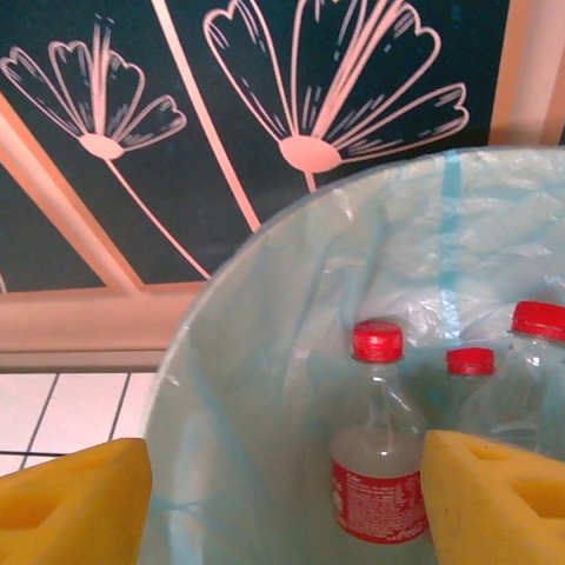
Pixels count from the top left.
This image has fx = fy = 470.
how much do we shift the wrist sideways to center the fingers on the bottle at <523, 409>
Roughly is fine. right by 14 cm
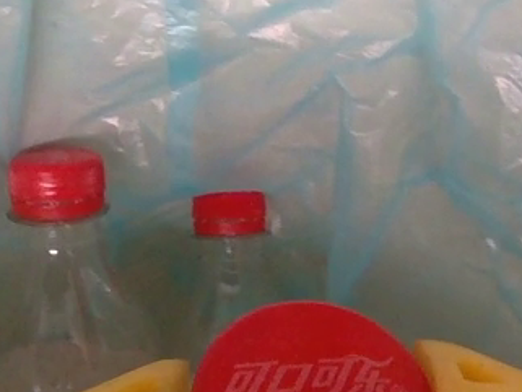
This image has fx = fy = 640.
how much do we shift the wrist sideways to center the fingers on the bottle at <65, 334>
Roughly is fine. left by 7 cm
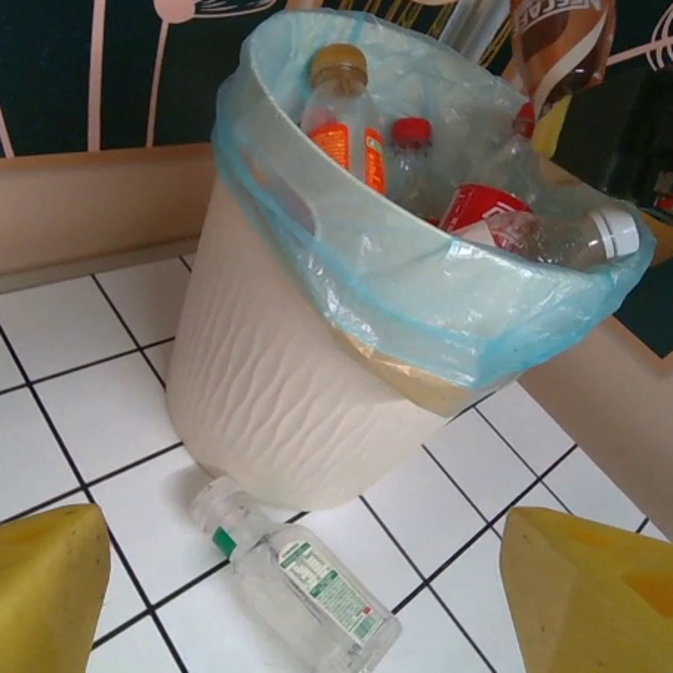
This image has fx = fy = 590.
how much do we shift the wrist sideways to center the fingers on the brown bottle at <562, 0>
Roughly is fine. right by 15 cm
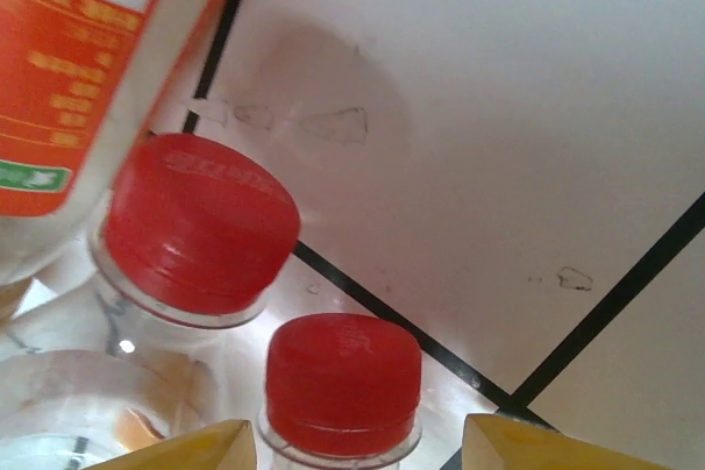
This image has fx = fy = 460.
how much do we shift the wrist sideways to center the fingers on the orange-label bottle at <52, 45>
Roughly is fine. left by 4 cm
